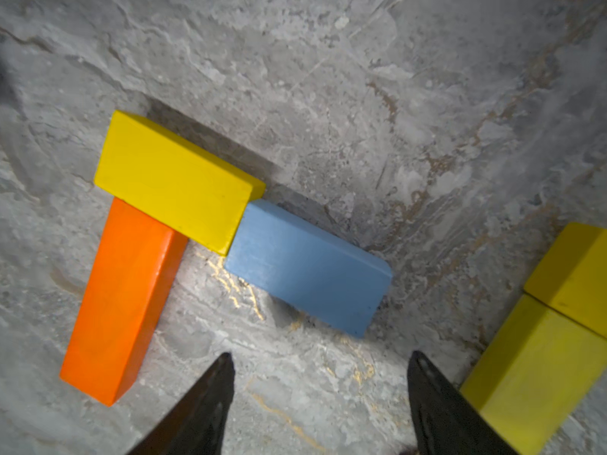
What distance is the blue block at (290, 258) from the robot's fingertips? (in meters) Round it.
Distance is 0.04 m.

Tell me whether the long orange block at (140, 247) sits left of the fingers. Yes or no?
yes

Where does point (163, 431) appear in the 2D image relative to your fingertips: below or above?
Point (163, 431) appears below the fingertips in the 2D image.

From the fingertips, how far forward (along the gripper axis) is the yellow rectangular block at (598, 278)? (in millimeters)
About 7 mm along the axis.

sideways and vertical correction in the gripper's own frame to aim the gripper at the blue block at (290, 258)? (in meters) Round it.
Move 0.01 m left and 0.03 m up.

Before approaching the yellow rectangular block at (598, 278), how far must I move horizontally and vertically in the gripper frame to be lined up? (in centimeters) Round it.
Move 9 cm right and 3 cm up.

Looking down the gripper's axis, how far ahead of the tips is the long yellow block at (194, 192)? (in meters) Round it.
About 0.03 m, forward only.

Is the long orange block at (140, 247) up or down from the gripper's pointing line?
The gripper should go up.

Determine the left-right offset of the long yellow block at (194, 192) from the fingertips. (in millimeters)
50 mm left, roughly.

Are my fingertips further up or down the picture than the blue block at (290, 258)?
In the picture, the fingertips appear further down.

